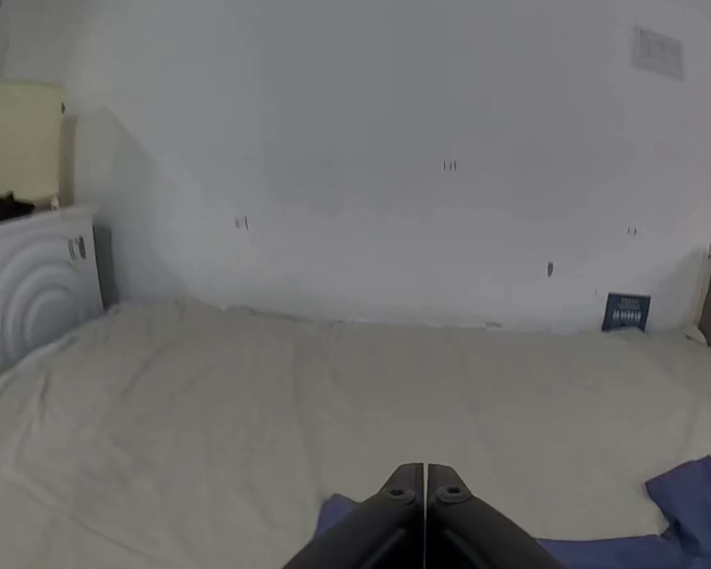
Input: How far does the point at column 308, row 425 lie from the point of view of this shot? (in inches)
Output: 21.5 inches.
Input: How far does the point at column 461, row 436 lie from the point of view of this shot? (in inches)
Output: 20.2 inches.
Input: How far does the point at column 644, row 272 lie from the point of view of this shot? (in inches)
Output: 36.4 inches.
Input: How far does the point at column 679, row 224 lie from the point of view of this shot? (in inches)
Output: 33.7 inches.
Input: How far does the point at column 572, row 326 lie from the point of view of this shot? (in inches)
Output: 40.0 inches.
Input: How far does the point at column 625, row 256 lie from the point of view of this shot? (in inches)
Output: 36.6 inches.
